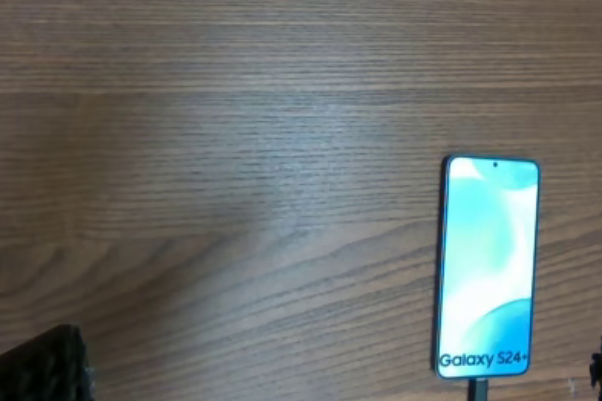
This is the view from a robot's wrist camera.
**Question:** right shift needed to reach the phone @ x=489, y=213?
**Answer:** yes

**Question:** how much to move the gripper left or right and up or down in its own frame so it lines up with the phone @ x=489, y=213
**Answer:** Go 11.4 cm right and 10.7 cm down.

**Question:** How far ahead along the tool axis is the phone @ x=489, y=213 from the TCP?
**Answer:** Around 23.6 cm forward.

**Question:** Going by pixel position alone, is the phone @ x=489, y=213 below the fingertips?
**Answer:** No.

